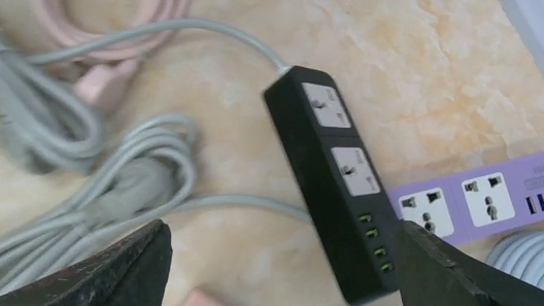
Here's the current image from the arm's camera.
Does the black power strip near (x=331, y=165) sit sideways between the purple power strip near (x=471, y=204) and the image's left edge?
Yes
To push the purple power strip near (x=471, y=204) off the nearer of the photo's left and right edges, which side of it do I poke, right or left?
Left
